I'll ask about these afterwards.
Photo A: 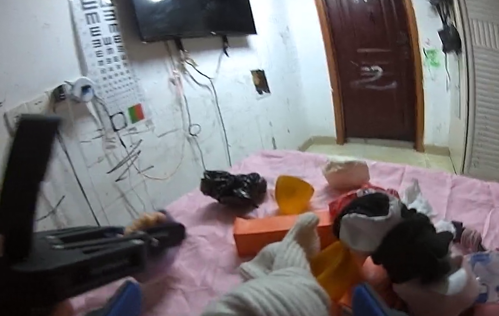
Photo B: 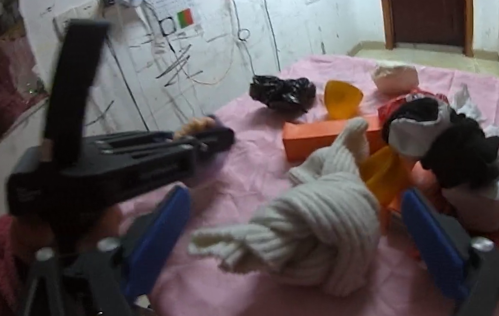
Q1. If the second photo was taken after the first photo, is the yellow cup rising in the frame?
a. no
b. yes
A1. b

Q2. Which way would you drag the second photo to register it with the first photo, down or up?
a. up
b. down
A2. b

